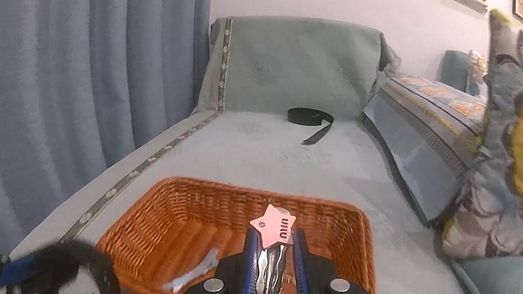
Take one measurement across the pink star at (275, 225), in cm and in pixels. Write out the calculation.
Physical size ≈ 2.1 cm
Edges: (266, 208), (285, 244)
Size in pixels = √((285 - 266)² + (244 - 208)²) = 41 px
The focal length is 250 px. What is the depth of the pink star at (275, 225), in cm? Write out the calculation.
Depth = focal length · physical size / size in pixels = 250 · 2.1 / 41 = 12.8 cm
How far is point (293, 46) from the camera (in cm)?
98.5
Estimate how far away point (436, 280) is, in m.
0.290
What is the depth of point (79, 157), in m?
0.536
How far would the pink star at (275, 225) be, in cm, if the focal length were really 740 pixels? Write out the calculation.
Depth = focal length · physical size / size in pixels = 740 · 2.1 / 41 = 37.9 cm
